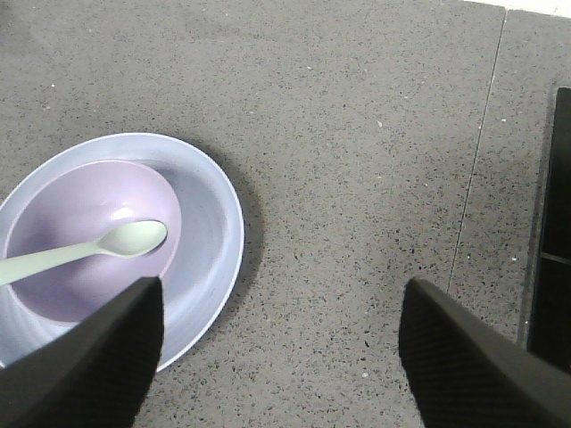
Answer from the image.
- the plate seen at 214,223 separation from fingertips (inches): 10.2
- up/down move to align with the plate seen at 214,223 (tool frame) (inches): down by 3.2
